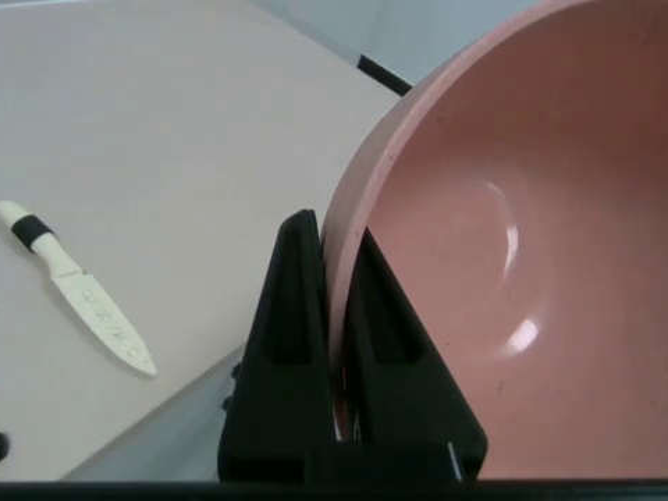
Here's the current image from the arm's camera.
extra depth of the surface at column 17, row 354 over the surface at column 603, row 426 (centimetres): 11.5
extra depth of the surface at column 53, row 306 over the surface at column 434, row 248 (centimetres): 14.6
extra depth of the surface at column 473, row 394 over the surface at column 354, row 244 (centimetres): 7.6
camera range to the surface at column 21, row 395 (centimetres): 27.1
